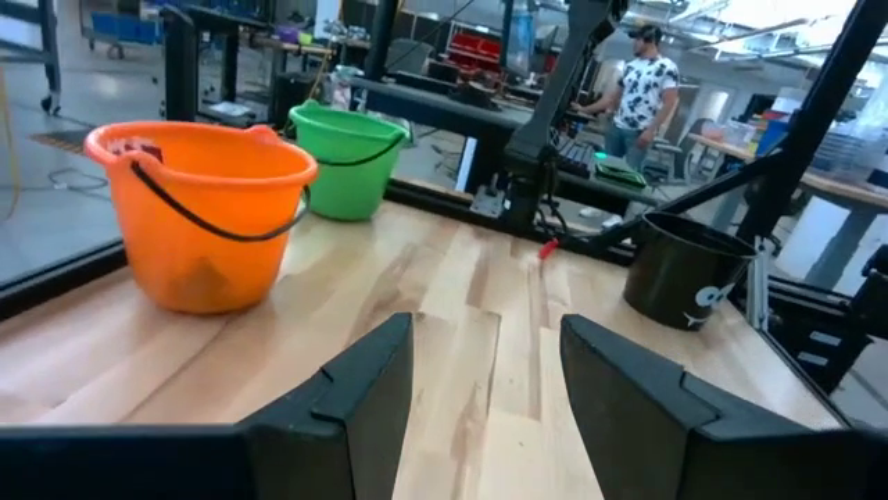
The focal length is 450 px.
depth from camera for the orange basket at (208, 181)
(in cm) 30.2
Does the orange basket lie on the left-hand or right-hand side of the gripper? left
